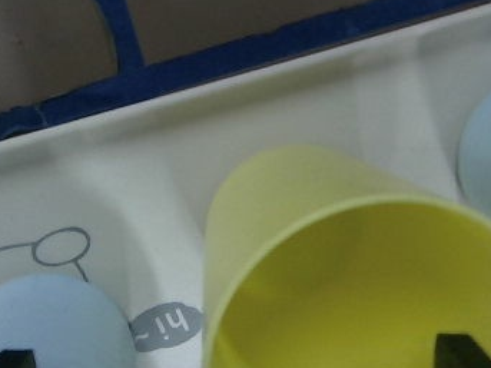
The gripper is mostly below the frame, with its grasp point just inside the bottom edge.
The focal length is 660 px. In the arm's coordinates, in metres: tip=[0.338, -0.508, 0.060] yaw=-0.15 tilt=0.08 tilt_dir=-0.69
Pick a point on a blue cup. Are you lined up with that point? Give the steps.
Blue cup: at (73, 340)
Going straight down, the gripper lands at: (228, 350)
Error right in the picture ≈ -0.038 m
Error up in the picture ≈ -0.003 m
Picture right, in the arm's axes = (cos(yaw), sin(yaw)) = (cos(-0.15), sin(-0.15)) = (0.989, -0.149)
Picture up, in the arm's axes = (-sin(yaw), cos(yaw)) = (0.149, 0.989)
Move = error right · picture right + error up · picture up = -0.038 · (0.989, -0.149) + (-0.003) · (0.149, 0.989) = (-0.038, 0.003) m
New position = tip + move = (0.338, -0.508) + (-0.038, 0.003) = (0.300, -0.505) m
Length of the move = √((-0.038)² + 0.003²) = 0.038 m
Lined up (within 0.02 m)? 0.038 ≥ 0.02, so no
